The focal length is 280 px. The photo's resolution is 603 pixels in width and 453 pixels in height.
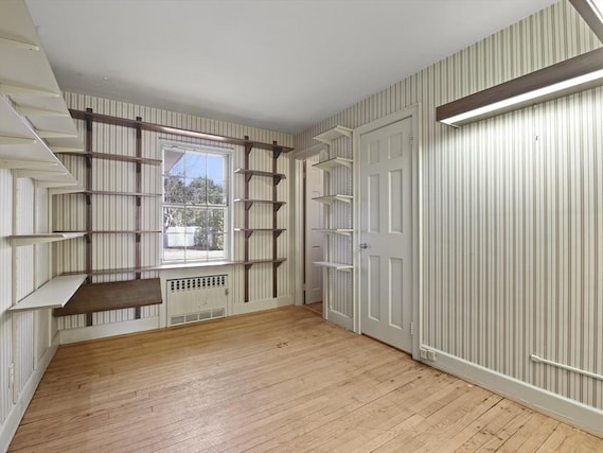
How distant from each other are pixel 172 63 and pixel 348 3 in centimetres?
167

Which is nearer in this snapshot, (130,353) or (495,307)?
(495,307)

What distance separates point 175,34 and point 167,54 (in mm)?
322

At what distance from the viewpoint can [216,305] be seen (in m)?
3.96

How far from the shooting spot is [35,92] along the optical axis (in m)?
1.50

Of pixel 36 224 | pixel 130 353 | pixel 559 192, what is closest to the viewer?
pixel 559 192

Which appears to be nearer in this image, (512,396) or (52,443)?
(52,443)

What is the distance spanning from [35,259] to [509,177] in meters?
3.83

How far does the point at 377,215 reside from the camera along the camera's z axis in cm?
325

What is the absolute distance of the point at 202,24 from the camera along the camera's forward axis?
2.13 meters

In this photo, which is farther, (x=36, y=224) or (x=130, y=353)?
(x=130, y=353)

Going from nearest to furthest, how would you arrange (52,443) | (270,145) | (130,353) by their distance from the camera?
1. (52,443)
2. (130,353)
3. (270,145)

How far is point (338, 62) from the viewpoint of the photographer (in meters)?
2.64

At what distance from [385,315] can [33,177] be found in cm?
348

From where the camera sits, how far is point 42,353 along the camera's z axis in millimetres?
2427

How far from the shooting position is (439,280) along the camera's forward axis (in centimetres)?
266

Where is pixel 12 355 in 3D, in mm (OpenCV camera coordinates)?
(-1856, 829, 1765)

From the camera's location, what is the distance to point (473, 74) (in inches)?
94.3

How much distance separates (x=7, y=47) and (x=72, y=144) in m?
1.85

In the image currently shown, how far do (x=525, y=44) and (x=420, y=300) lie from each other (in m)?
2.21

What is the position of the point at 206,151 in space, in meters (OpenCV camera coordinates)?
(-1.37, -1.08, 4.02)

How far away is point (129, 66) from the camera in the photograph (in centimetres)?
265

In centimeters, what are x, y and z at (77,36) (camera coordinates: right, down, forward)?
(-179, -152, 222)
